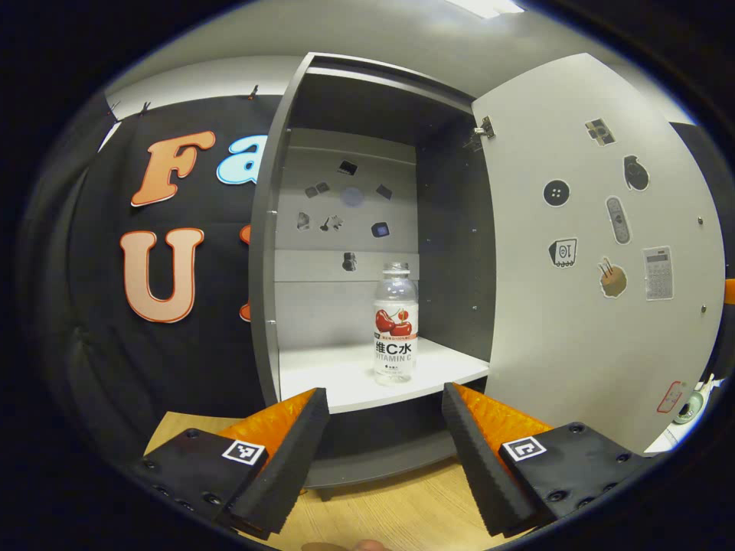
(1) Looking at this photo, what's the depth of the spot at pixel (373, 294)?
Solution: 57.5 cm
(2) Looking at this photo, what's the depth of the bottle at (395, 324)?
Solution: 31.5 cm
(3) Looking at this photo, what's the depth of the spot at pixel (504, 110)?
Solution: 30.1 cm
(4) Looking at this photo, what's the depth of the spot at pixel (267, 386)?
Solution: 22.7 cm
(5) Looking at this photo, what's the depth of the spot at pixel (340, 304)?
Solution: 55.3 cm
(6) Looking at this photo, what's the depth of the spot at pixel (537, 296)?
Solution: 29.0 cm
